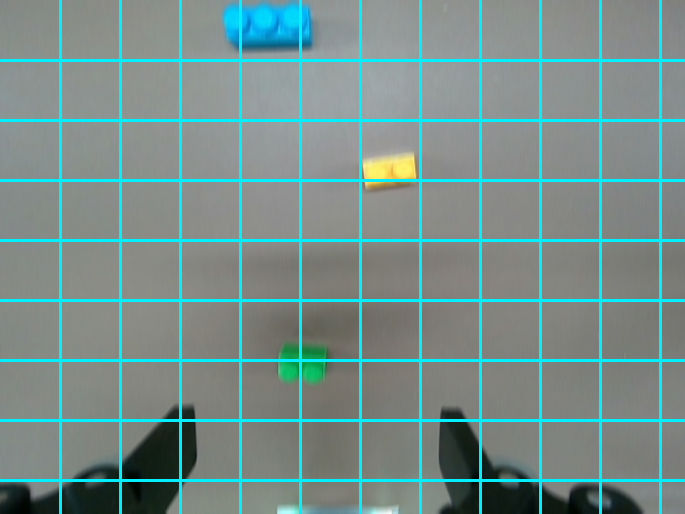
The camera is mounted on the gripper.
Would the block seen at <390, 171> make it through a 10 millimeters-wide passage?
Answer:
no
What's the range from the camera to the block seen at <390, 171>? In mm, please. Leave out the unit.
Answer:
496
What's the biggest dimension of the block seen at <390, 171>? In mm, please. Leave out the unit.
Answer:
62
